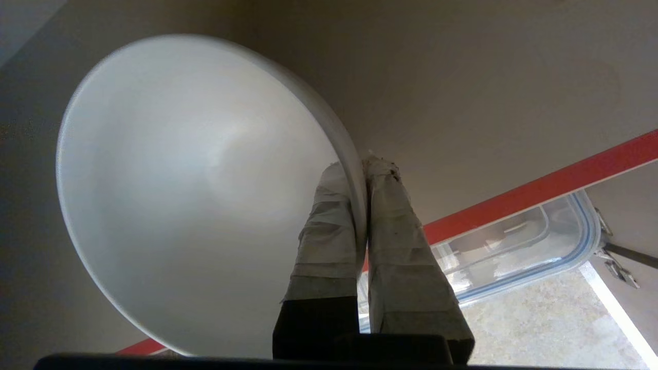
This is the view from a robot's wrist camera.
Input: Depth reading at the spot at column 615, row 45 (cm)?
Output: about 12.5 centimeters
Input: How far from the camera would you say the spot at column 643, row 125 is (cm)?
Output: about 12.2 centimeters
Input: Relative to the camera, is the spot at column 504, row 60 farther off than the spot at column 261, row 200?
Output: no
Input: What's the range from the camera to the spot at column 628, row 84 (cm)?
Output: about 12.4 centimeters
Input: Let me check the distance from the spot at column 526, row 129 to the spot at column 615, row 45. [cm]
Output: about 4.3 centimeters
Input: Please estimate how far the spot at column 628, row 84 lies from the spot at column 643, row 125. [cm]
Output: about 1.6 centimeters
